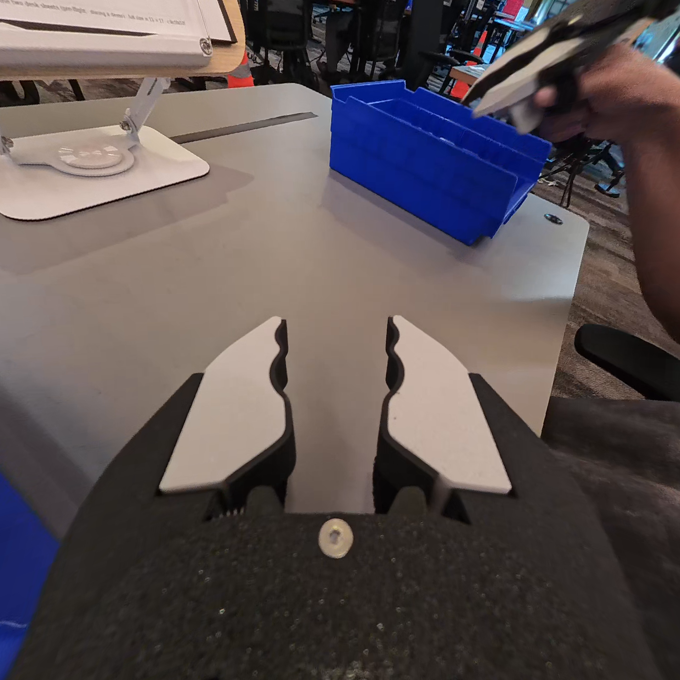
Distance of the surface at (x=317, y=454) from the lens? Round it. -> 8 inches.
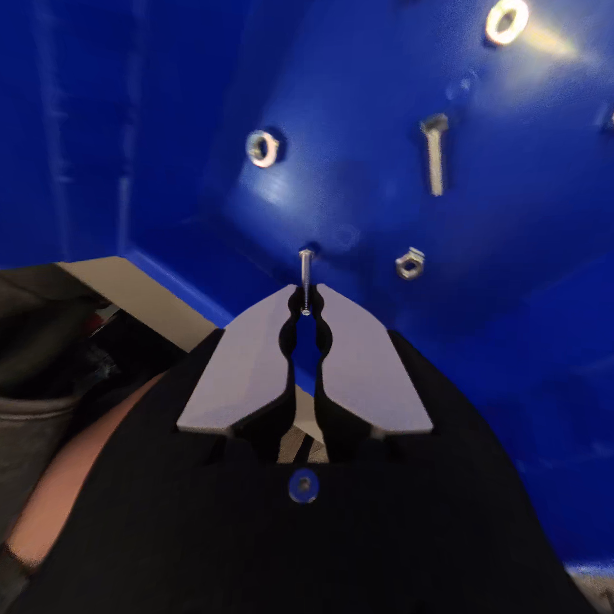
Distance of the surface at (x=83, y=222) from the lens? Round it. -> 5 inches.
